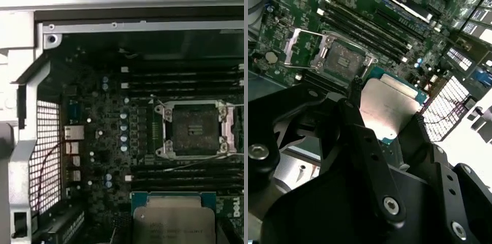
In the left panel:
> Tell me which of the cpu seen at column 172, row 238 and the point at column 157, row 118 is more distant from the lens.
point at column 157, row 118
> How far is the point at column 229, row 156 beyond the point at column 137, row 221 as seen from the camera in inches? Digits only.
8.1
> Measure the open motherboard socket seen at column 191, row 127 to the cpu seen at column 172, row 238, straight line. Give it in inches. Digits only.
9.1
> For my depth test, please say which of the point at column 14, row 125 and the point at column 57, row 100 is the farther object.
point at column 14, row 125
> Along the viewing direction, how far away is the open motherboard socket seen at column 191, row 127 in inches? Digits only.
14.3
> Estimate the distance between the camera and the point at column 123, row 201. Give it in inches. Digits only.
14.8
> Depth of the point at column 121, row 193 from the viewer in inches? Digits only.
14.8
